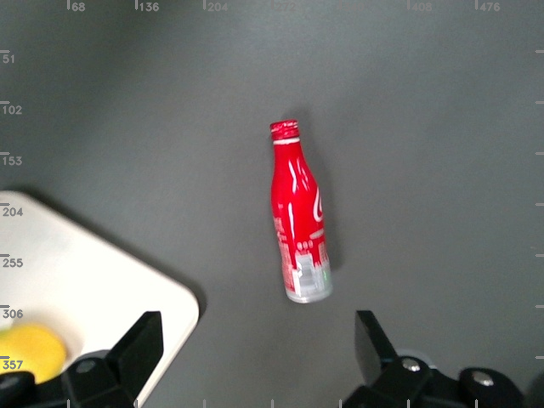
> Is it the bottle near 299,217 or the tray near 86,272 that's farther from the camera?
the tray
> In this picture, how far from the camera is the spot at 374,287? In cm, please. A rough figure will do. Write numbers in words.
thirty-eight centimetres
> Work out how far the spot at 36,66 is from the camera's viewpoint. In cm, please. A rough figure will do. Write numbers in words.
thirty-three centimetres
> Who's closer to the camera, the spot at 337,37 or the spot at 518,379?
the spot at 337,37
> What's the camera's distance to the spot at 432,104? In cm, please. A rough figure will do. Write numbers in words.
thirty-four centimetres
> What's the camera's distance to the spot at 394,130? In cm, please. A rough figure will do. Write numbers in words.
thirty-five centimetres
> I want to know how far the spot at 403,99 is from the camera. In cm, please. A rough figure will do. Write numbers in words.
thirty-four centimetres
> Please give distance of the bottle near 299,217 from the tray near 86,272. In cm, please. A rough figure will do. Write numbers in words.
twenty-six centimetres
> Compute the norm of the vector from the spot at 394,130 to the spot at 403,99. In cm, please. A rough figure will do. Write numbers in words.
three centimetres
